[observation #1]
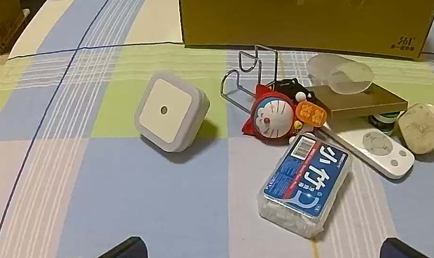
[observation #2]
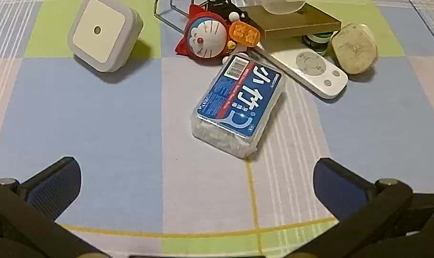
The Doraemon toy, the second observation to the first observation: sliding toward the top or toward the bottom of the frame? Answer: toward the bottom
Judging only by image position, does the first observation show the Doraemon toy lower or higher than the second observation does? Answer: lower
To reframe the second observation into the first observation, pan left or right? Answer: left
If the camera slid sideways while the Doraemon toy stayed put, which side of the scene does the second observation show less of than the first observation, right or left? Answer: left
